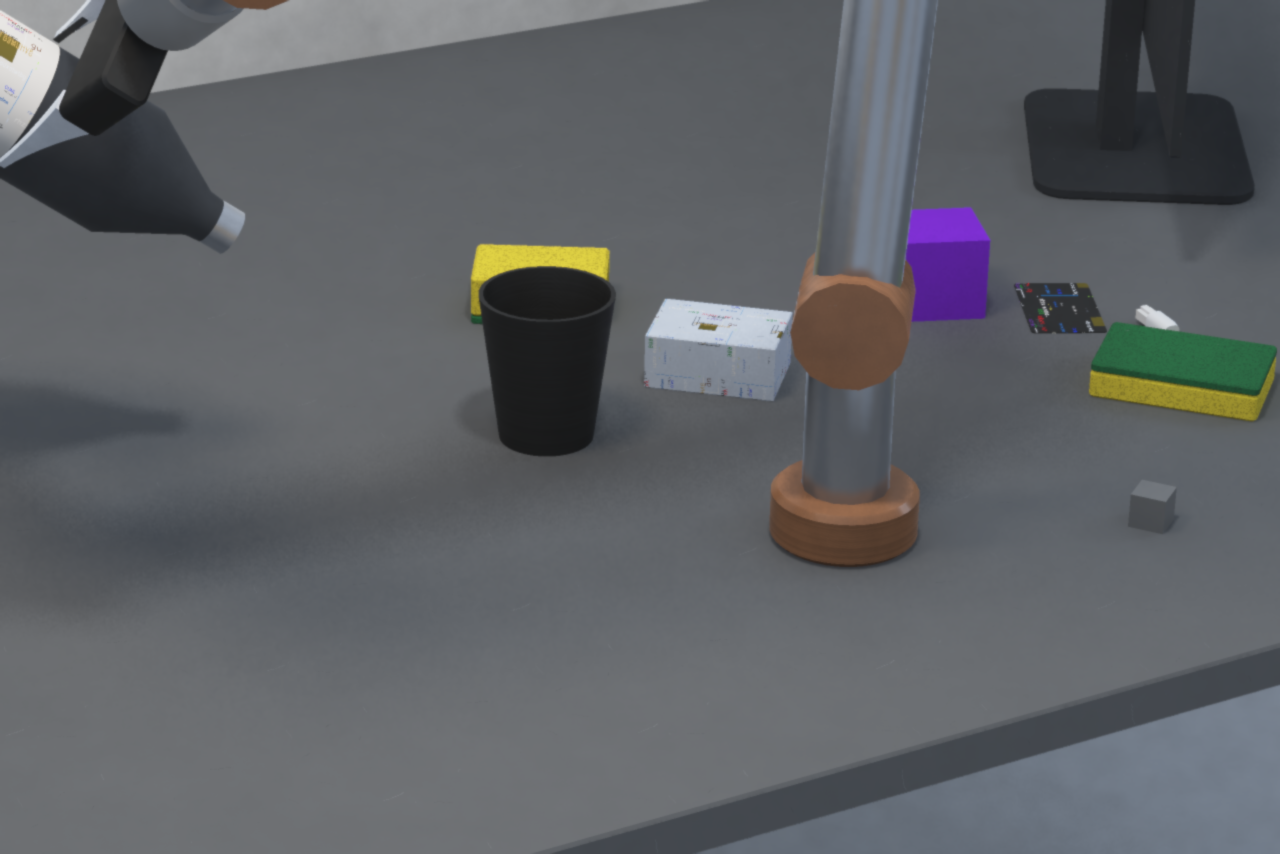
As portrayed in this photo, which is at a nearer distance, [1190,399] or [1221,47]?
[1190,399]

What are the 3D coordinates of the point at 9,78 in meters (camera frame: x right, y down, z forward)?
(-0.376, -0.208, 2.086)

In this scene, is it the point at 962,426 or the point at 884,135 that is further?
the point at 962,426

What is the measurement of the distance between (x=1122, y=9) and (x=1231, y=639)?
0.77 m

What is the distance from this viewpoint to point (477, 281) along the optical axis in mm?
2443

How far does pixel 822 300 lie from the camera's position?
2.07m

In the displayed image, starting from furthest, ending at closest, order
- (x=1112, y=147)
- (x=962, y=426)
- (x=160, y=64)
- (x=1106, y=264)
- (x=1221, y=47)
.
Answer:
1. (x=1221, y=47)
2. (x=1112, y=147)
3. (x=1106, y=264)
4. (x=962, y=426)
5. (x=160, y=64)

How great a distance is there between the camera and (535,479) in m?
2.24

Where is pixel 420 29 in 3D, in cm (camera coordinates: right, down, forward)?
(-18.6, -33.6, 295.8)

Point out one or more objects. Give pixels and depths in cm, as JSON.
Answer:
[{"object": "cube", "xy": [1152, 506], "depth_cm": 218.6}]

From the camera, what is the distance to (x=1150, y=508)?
2.19 meters

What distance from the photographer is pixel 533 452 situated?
2273 mm

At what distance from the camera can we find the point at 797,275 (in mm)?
2545

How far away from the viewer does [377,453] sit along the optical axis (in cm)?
227.3

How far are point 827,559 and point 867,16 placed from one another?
0.34m

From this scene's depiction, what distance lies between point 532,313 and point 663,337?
10.0cm

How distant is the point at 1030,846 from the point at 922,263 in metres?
0.92

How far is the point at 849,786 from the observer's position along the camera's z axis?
6.372 feet
